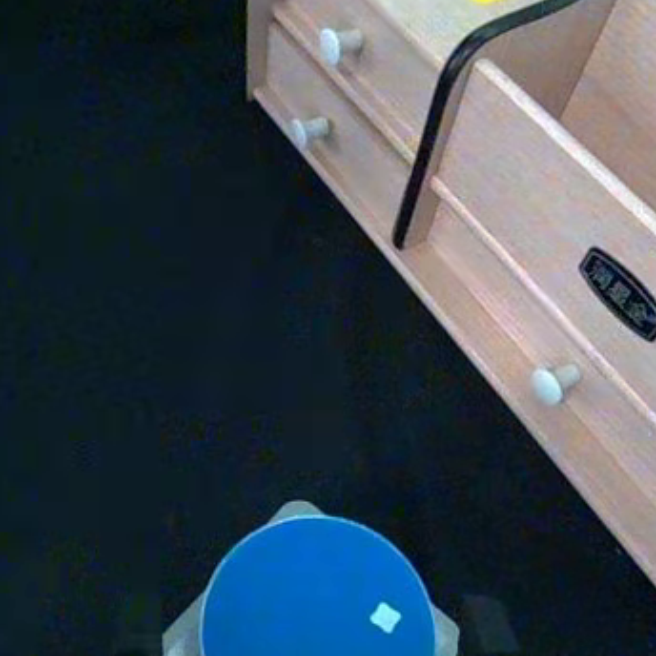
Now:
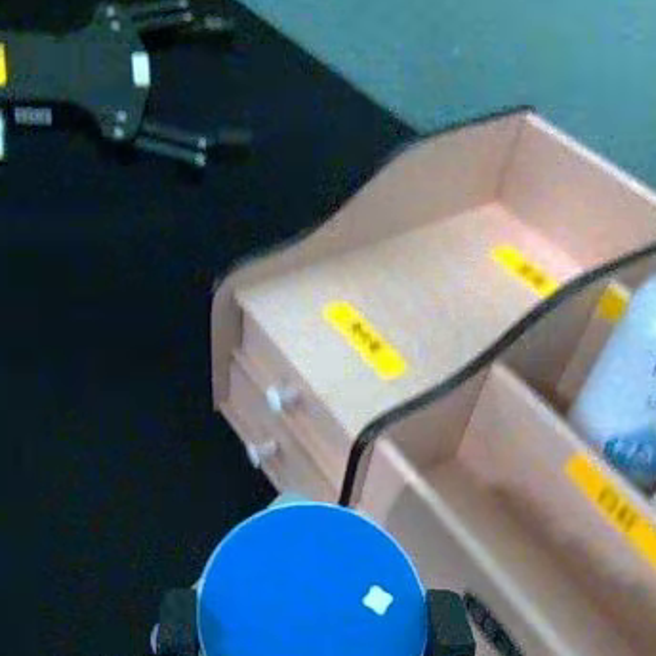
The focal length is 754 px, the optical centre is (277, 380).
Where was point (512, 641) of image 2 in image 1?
[651, 306]
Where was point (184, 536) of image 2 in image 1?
[215, 233]
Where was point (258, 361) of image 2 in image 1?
[306, 13]
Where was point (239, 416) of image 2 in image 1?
[278, 99]
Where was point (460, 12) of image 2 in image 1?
out of view
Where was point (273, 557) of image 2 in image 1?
moved
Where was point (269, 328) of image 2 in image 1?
out of view
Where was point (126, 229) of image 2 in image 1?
out of view
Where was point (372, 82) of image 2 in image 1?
out of view
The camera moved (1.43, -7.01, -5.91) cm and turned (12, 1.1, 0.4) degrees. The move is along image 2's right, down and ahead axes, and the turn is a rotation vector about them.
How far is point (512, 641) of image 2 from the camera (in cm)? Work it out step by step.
In image 1: (651, 306)
Lens distortion: small
Without the rotation = (651, 306) rotated by (-12, -1.1, -0.4) degrees = (634, 462)
Shift in y = 462 − 641 = -179 px
Pixels from centre = 462 − 380 = 82 px
Depth = (focal length × move down − pixels from centre × move ahead) ÷ shift = (754 × (-7.01) − 82 × (-5.91)) ÷ (-179) = (-5285.54 − (-484.62)) ÷ (-179) = -4800.92 ÷ (-179) = 26.8 cm
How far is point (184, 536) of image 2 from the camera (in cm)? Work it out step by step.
In image 1: (215, 233)
Lens distortion: small
Without the rotation = (215, 233) rotated by (-12, -1.1, -0.4) degrees = (201, 393)
Shift in y = 393 − 536 = -143 px
Pixels from centre = 393 − 380 = 13 px
Depth = (focal length × move down − pixels from centre × move ahead) ÷ shift = (754 × (-7.01) − 13 × (-5.91)) ÷ (-143) = (-5285.54 − (-76.83)) ÷ (-143) = -5208.71 ÷ (-143) = 36.4 cm
